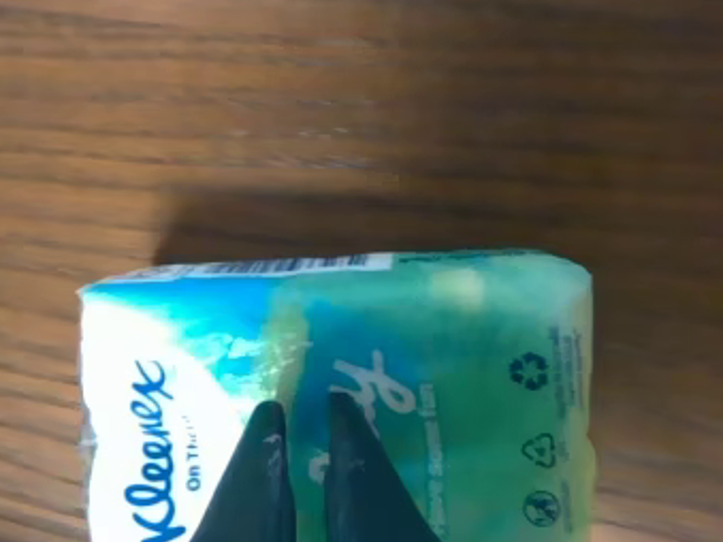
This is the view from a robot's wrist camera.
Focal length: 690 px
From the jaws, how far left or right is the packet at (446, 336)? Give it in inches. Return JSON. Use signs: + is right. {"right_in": 0.8}
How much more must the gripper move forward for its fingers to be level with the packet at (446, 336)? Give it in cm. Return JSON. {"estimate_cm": 0.5}
